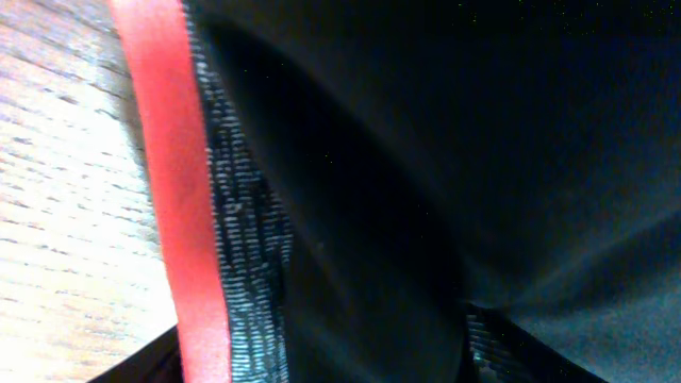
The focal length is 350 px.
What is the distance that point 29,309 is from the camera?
0.09m

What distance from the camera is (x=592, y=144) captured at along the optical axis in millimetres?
76

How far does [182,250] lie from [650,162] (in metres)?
0.11

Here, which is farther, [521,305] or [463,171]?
[521,305]

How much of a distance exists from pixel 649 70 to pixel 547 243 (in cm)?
4.3

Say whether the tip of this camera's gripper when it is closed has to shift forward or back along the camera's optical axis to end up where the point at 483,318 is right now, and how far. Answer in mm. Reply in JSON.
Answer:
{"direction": "back", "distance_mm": 17}

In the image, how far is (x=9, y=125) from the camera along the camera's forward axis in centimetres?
6.3

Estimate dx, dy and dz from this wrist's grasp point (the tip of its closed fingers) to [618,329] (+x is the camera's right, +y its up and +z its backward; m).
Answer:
(0.091, -0.011, -0.017)

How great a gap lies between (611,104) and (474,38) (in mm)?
35

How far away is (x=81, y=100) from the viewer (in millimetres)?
63

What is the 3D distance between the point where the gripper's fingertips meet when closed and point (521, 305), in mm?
52

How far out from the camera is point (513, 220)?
8.4 centimetres

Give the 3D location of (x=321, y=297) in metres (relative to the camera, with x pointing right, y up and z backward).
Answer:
(-0.005, -0.025, -0.083)

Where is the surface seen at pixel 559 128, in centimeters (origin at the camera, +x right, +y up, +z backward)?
(4.6, 1.4, -7.3)

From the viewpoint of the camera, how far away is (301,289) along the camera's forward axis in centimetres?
8.2

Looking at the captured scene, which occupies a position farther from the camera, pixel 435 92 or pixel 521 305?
pixel 521 305

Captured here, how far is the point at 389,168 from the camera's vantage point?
75 millimetres

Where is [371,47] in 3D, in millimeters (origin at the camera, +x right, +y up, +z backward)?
(5, 26, -62)

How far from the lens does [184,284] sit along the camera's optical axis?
0.232 ft

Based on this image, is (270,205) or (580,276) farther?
(580,276)

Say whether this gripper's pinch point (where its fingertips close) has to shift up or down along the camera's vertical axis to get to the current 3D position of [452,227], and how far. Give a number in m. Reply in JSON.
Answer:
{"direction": "up", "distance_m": 0.025}

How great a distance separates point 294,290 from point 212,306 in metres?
0.02

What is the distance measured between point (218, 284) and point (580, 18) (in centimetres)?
8.7

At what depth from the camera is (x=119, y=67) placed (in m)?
0.06
